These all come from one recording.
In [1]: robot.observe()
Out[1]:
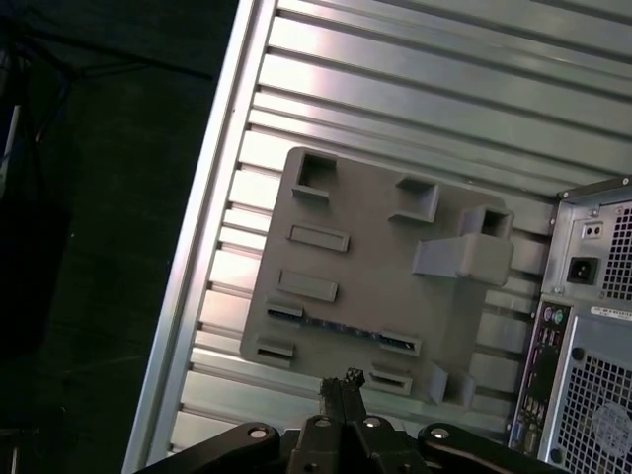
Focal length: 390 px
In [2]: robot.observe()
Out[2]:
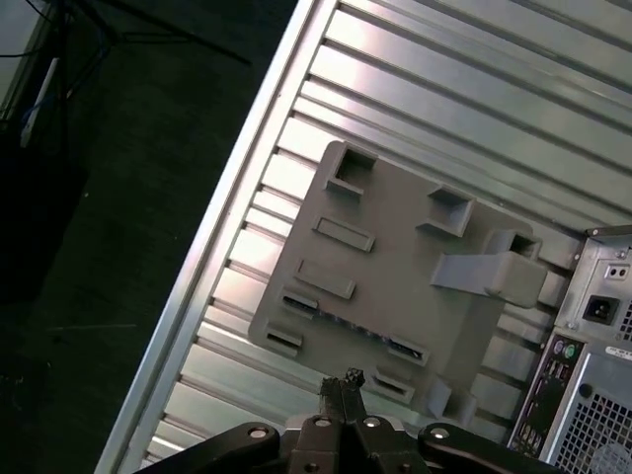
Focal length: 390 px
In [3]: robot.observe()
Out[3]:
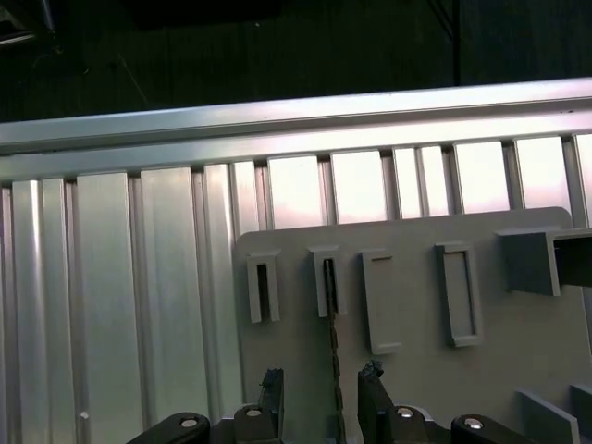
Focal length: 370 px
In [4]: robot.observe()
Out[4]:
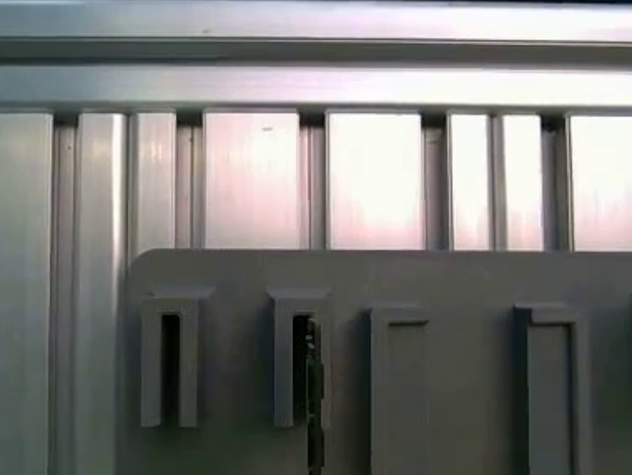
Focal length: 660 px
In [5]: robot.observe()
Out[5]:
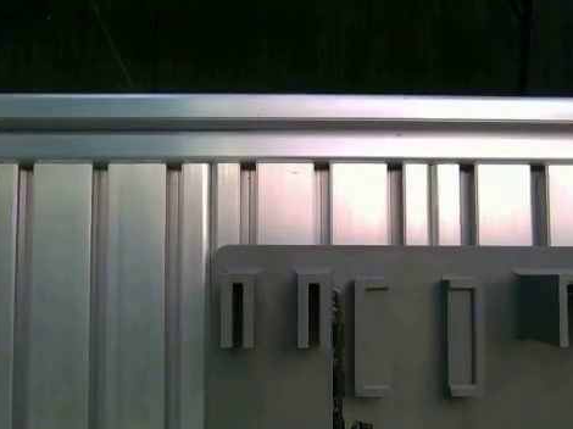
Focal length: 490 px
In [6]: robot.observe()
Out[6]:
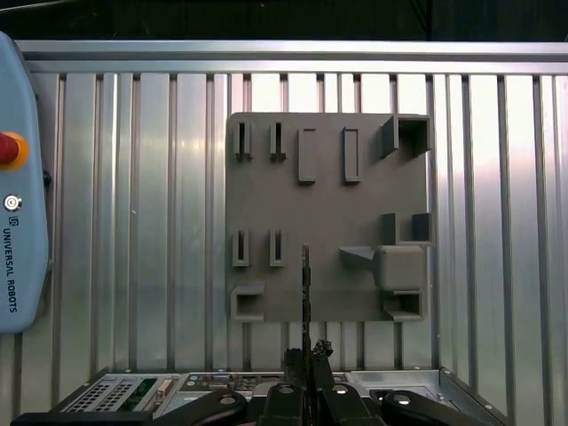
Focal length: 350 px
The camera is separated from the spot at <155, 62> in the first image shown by 1142 millimetres.
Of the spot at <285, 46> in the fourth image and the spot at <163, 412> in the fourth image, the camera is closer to the spot at <163, 412> in the fourth image.
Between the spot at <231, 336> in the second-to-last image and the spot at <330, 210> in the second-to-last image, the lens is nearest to the spot at <231, 336> in the second-to-last image.
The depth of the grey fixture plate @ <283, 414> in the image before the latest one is 241 millimetres.
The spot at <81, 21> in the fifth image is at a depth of 1123 millimetres.
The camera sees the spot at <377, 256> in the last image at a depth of 231 millimetres.
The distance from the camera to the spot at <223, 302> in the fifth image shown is 226 millimetres.
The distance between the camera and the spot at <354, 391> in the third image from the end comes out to 200 millimetres.
